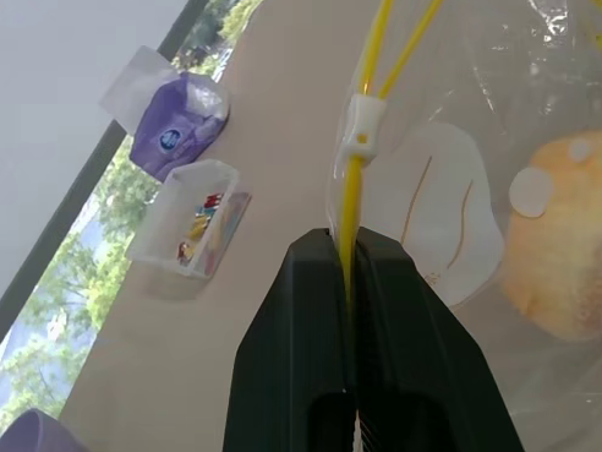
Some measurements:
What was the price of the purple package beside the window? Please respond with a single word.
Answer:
Unknown
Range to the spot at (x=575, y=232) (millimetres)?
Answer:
About 154 mm from the camera.
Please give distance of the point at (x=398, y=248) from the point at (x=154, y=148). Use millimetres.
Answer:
Close to 514 mm.
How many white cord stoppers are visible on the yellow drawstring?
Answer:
There is one white cord stopper on the yellow drawstring.
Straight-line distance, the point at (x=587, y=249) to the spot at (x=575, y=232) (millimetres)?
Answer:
I'd say 6 mm.
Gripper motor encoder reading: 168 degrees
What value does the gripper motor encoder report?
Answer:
The gripper motor encoder reports 168 degrees.
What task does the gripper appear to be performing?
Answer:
The gripper appears to be handling the yellow drawstring of a clear plastic bag.
